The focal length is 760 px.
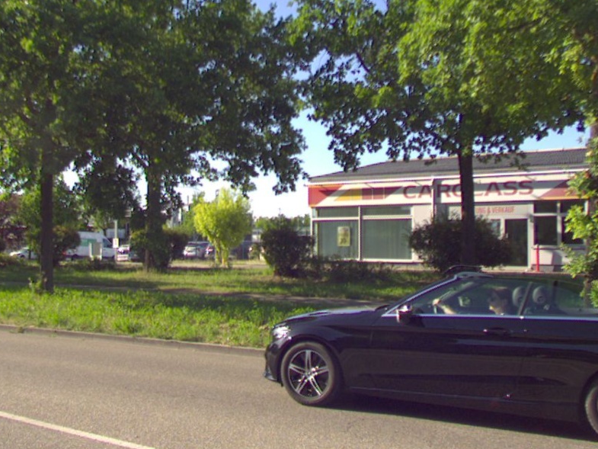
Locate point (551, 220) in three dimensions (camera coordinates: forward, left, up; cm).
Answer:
(3850, -1192, 19)

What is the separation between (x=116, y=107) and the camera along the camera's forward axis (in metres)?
16.0

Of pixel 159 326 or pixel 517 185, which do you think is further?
pixel 517 185

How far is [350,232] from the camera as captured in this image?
118 feet

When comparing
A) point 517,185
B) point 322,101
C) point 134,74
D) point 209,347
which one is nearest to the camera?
point 209,347

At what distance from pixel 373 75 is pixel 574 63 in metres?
8.92

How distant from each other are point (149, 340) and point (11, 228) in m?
49.9

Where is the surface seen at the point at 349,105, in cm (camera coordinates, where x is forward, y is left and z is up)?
(1991, -124, 297)

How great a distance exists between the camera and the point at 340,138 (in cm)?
2358

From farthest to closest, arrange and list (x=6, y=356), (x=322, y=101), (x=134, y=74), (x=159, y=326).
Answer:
(x=322, y=101) → (x=134, y=74) → (x=159, y=326) → (x=6, y=356)

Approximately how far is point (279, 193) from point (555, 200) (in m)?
10.9

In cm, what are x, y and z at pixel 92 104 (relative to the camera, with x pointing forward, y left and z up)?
(1572, 439, 247)

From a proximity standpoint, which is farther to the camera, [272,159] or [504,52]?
[272,159]

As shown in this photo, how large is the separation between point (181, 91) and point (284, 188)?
39.4 feet

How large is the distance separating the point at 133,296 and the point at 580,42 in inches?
511

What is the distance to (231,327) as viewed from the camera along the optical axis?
13420 millimetres

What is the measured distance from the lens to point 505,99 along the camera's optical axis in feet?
48.6

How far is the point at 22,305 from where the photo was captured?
1714 cm

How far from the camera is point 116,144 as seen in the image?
15788mm

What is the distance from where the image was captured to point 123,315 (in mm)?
14817

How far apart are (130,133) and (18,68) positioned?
274 centimetres

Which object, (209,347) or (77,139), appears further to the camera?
(77,139)

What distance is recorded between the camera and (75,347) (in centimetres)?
1253
